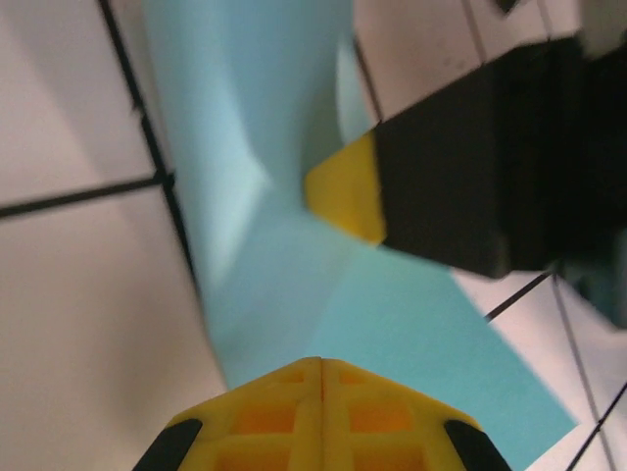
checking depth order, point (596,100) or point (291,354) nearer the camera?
point (596,100)

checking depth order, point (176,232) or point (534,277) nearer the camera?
point (176,232)

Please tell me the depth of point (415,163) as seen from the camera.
4 inches

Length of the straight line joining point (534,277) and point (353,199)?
6 inches

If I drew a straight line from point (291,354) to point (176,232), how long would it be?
2 inches

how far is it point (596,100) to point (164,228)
5 inches

